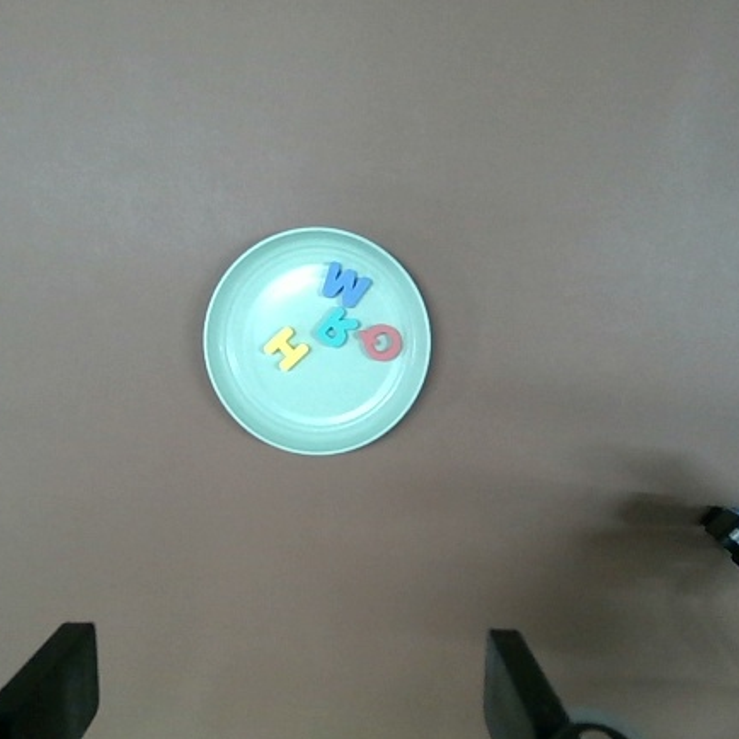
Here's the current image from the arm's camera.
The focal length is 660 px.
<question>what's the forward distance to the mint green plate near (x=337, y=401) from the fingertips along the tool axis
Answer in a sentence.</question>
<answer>Measured along the approach axis, the fingertips are short of the mint green plate near (x=337, y=401) by 44.7 centimeters.</answer>
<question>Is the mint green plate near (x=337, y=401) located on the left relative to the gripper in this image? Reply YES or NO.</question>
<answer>NO</answer>
